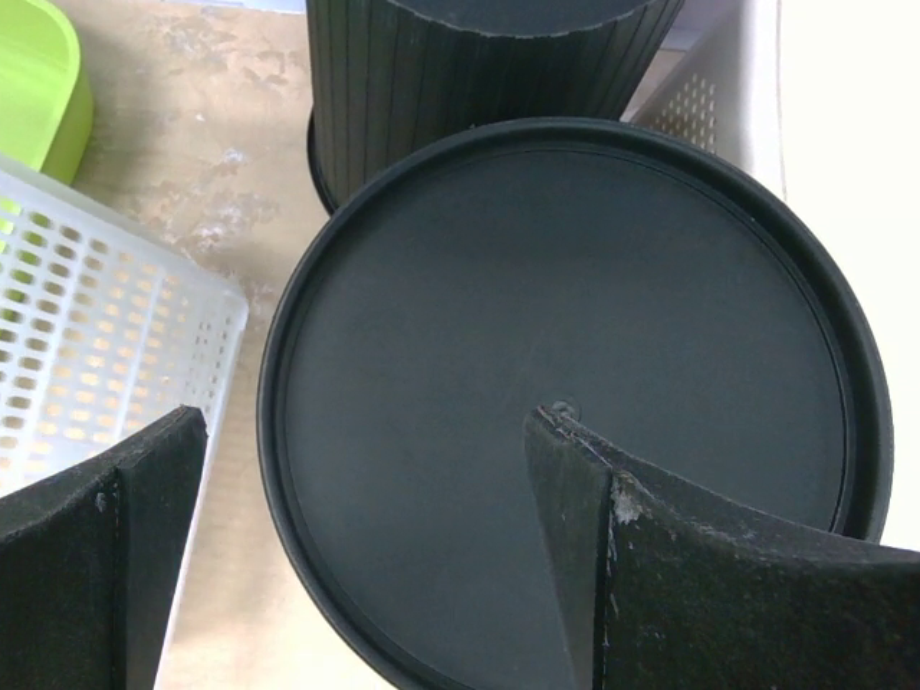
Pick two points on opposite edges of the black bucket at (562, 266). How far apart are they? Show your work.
Real size ≈ 23.5 cm
Edge pixels: (274, 521), (830, 260)
Size in pixels = √((830 − 274)² + (521 − 260)²) = 614 px
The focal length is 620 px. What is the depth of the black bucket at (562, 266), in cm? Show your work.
Distance = focal length × real size ÷ size in pixels = 620 × 23.5 ÷ 614 = 23.7 cm
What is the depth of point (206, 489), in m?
0.484
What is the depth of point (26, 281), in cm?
31.2
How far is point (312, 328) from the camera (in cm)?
24.8
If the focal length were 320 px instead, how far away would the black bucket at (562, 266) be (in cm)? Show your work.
Distance = focal length × real size ÷ size in pixels = 320 × 23.5 ÷ 614 = 12.2 cm
